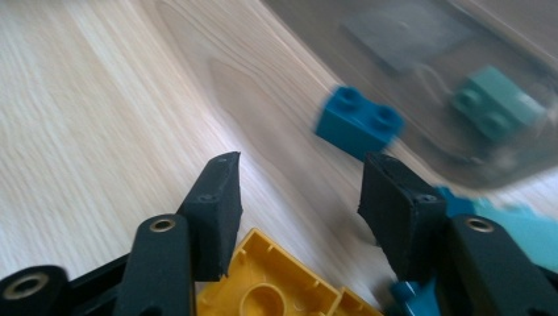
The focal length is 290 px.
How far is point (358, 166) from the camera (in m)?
0.12
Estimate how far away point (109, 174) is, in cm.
11.3
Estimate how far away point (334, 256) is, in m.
0.10
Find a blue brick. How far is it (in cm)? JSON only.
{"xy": [361, 124], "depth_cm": 11.6}
